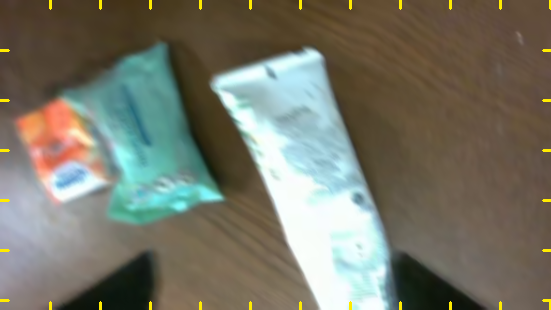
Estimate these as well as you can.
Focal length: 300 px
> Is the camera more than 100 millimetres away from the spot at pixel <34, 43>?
Yes
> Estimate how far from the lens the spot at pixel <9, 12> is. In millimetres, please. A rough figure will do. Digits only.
254
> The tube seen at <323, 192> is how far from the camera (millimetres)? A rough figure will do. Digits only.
194
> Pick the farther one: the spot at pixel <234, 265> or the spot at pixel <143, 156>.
spot at pixel <234, 265>
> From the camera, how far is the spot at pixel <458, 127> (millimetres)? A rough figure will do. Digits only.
202
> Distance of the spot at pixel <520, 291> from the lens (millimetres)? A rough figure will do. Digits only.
202
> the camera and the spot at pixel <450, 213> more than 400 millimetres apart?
No
